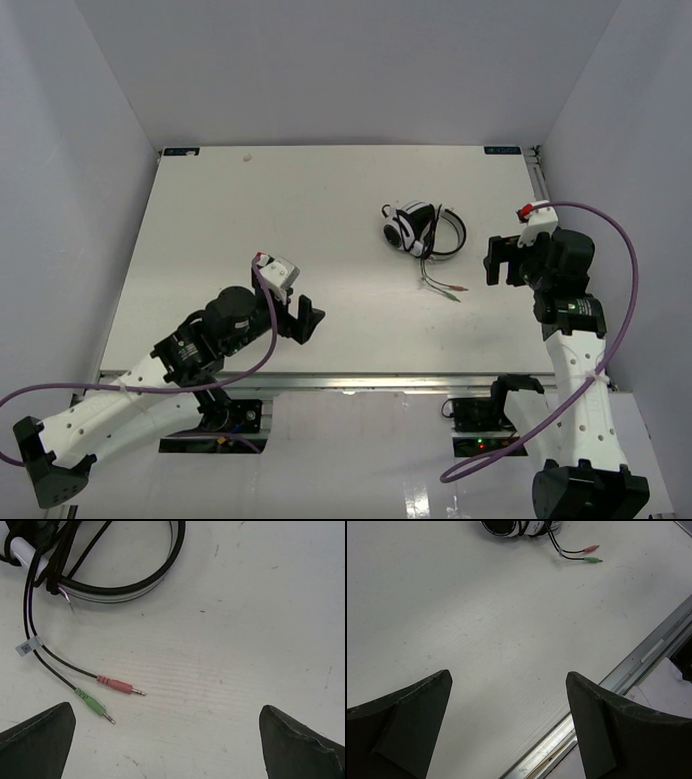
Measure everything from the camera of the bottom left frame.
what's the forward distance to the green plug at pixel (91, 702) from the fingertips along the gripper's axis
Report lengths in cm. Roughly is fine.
Counting only the direction the gripper points, the green plug at pixel (91, 702) is ahead of the jaw tips by 11 cm.
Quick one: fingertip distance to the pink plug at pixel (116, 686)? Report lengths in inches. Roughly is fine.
The distance from the fingertips to the pink plug at pixel (116, 686) is 8 in.
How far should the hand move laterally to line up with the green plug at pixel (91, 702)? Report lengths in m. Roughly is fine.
Measured left/right from the fingertips, the green plug at pixel (91, 702) sits 0.08 m left.
